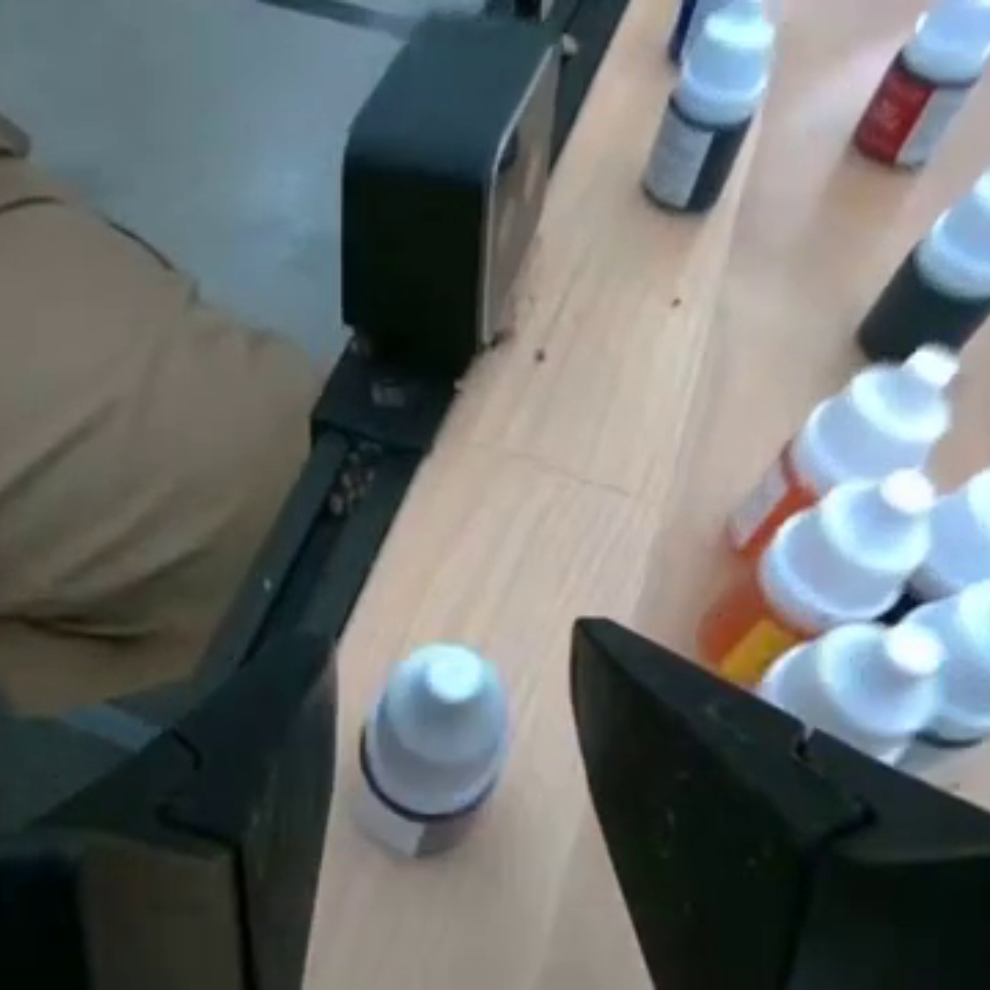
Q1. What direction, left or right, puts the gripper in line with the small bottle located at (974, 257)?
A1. Right.

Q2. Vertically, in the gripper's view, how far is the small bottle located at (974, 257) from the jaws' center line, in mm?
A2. Up 40 millimeters.

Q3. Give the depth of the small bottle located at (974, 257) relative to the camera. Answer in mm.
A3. Approximately 160 millimeters.

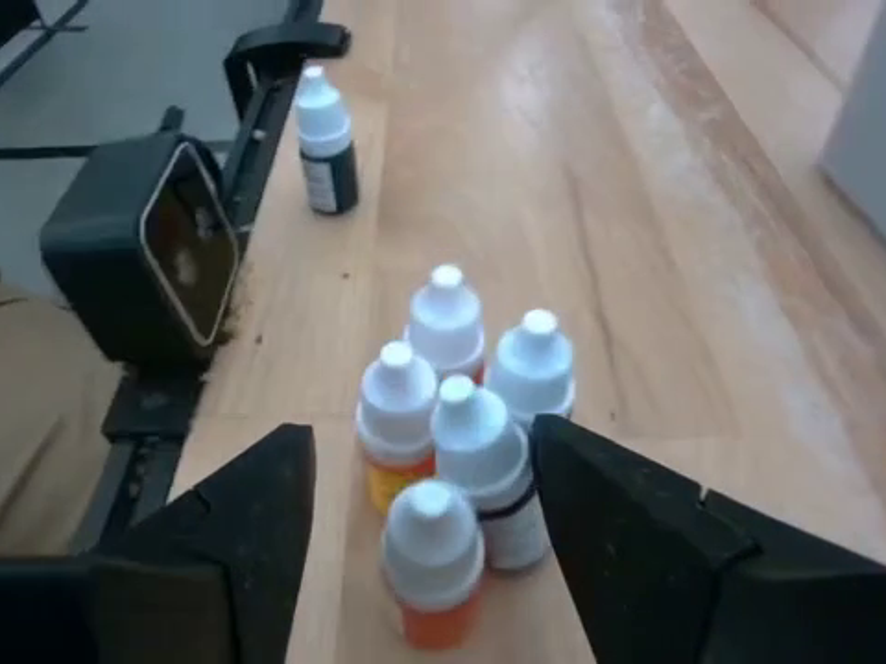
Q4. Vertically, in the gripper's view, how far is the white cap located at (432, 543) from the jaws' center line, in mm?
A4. Down 9 millimeters.

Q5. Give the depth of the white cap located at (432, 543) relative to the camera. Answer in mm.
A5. Approximately 95 millimeters.

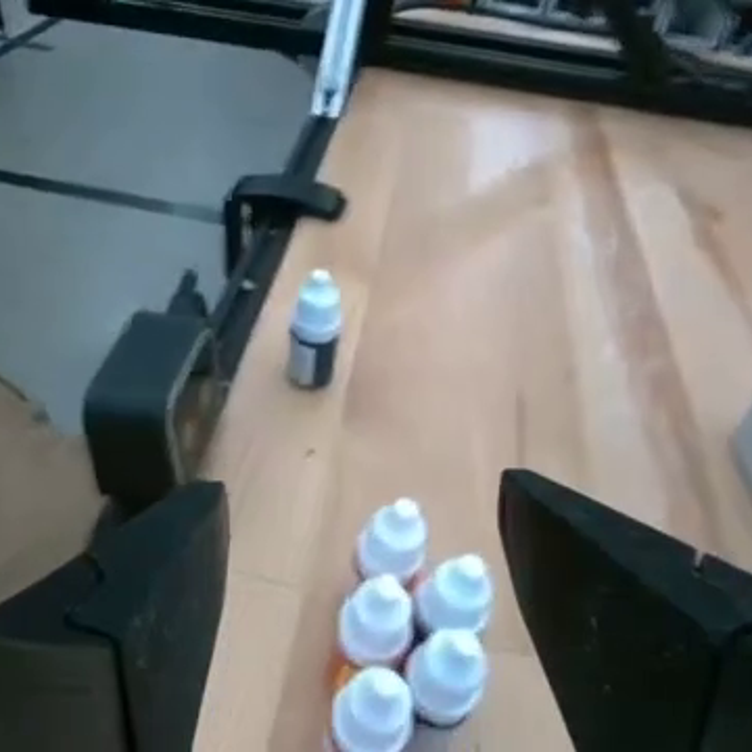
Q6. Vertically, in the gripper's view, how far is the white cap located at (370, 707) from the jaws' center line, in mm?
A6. Down 61 millimeters.

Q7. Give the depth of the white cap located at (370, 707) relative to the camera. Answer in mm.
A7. Approximately 144 millimeters.

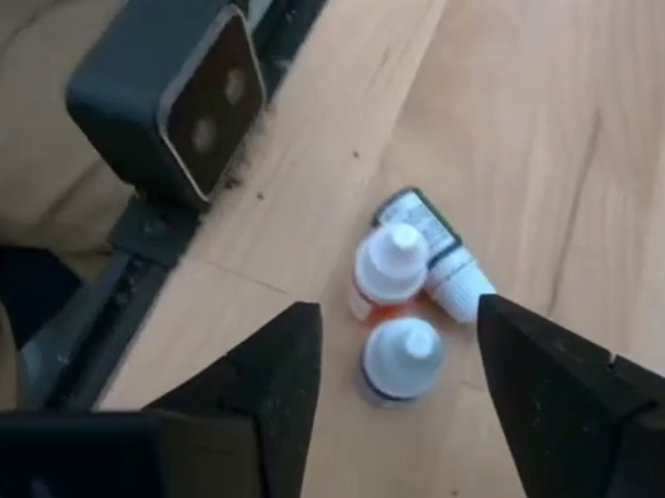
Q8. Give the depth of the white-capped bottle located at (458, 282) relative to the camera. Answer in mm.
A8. Approximately 133 millimeters.

